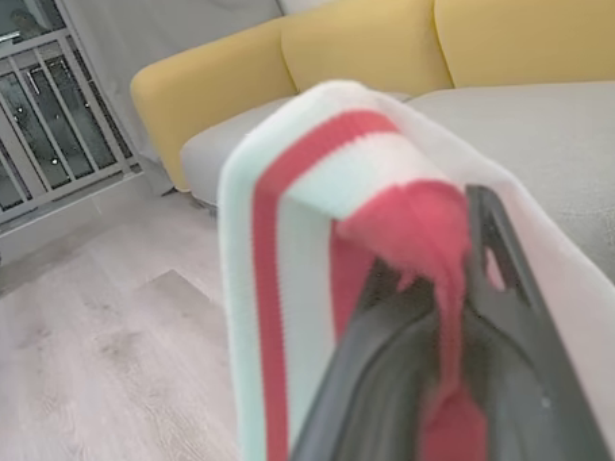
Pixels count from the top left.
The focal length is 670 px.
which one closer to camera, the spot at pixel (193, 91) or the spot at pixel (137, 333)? the spot at pixel (137, 333)
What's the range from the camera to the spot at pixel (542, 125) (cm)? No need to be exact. approximately 120 cm
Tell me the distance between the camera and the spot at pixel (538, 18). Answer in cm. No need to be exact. approximately 154 cm
